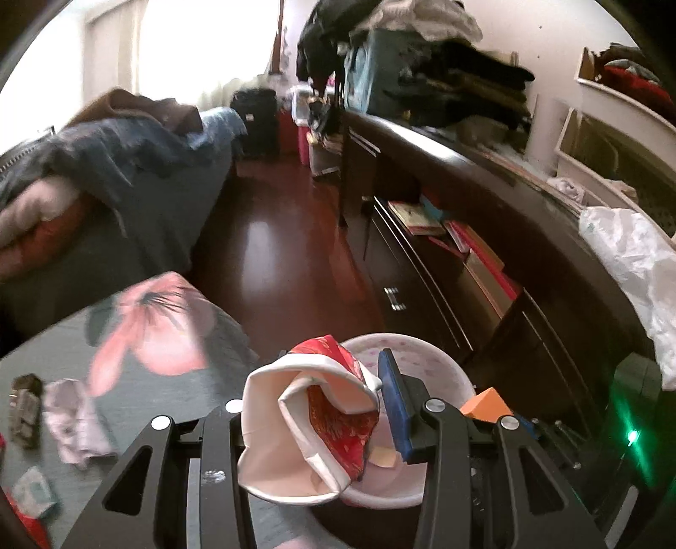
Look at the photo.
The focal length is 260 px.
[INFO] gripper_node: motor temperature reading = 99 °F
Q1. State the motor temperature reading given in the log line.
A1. The motor temperature reading is 99 °F.

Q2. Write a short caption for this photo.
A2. Gripper holding a crumpled cup in a cluttered bedroom

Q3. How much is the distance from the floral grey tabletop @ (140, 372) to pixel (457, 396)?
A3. 0.359 m.

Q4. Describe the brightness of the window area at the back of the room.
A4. Very bright and overexposed

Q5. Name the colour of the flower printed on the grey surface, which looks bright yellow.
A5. The printed flower is pink, not bright yellow.

